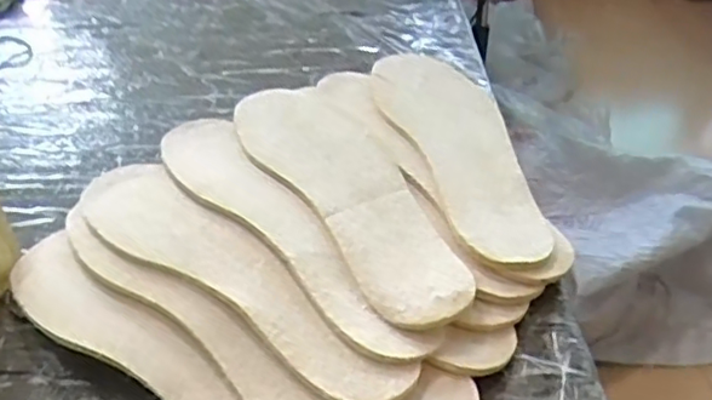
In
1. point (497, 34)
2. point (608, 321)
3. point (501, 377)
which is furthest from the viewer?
point (497, 34)

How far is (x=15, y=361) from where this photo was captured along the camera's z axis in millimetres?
430

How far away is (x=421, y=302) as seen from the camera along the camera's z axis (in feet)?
1.362

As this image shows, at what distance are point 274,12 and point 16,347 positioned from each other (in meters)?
0.424

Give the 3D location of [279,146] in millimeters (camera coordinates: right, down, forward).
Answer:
(-56, -39, 526)

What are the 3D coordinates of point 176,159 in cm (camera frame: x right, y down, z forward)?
(-12.8, -2.9, 51.5)

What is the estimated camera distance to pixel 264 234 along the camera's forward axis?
17.81 inches

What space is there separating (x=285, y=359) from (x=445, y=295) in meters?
0.100

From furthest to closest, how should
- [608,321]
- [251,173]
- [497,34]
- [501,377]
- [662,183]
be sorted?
[497,34] > [662,183] > [608,321] > [251,173] > [501,377]

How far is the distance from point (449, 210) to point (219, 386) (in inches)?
7.47

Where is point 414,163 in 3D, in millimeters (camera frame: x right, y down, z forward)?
(43, -27, 527)

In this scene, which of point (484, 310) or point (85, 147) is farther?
point (85, 147)

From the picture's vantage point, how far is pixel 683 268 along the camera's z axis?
54.25 inches

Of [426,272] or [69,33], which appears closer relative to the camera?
[426,272]

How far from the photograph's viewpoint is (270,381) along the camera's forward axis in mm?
387

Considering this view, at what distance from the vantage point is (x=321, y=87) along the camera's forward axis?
0.612 metres

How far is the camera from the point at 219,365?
39.5cm

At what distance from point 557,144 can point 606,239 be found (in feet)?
0.727

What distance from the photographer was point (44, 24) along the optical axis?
2.389ft

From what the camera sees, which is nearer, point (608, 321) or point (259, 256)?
point (259, 256)

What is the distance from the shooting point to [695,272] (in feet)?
4.554

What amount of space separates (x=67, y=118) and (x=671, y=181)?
1194 millimetres
